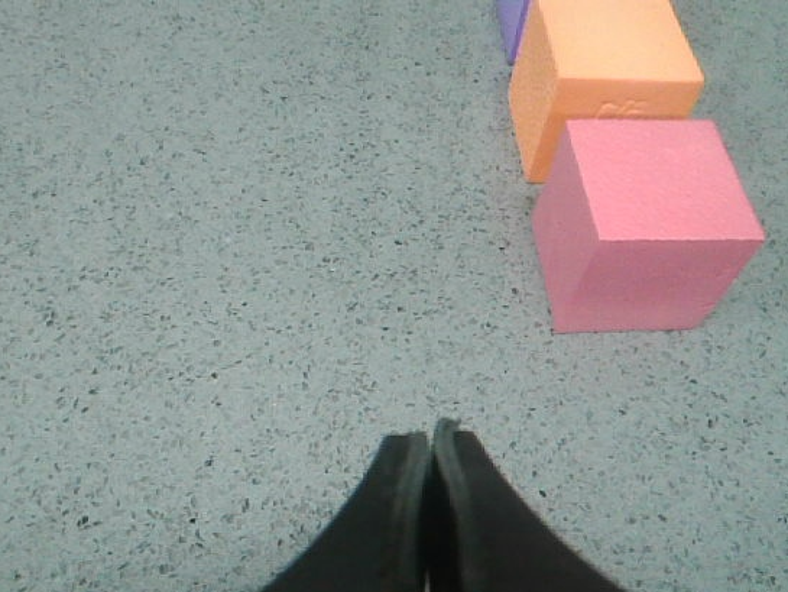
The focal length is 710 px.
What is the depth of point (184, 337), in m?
0.266
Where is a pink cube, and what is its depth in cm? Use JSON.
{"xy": [647, 227], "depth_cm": 24.0}
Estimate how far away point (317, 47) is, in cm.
36.7
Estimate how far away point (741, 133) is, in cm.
36.1
